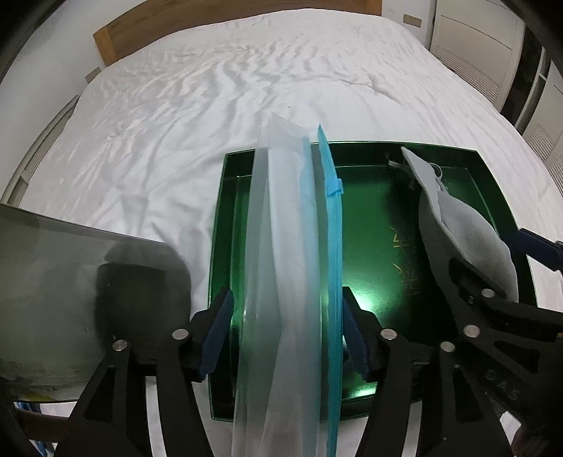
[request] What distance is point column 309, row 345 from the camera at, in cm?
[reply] 9.6 centimeters
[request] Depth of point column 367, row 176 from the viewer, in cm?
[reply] 19.9 centimeters
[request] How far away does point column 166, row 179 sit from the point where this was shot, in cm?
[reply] 20.8 centimeters
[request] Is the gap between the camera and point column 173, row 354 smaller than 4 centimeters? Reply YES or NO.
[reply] NO
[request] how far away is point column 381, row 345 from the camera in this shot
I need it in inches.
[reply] 2.7 inches
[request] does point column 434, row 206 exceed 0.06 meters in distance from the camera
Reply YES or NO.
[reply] YES
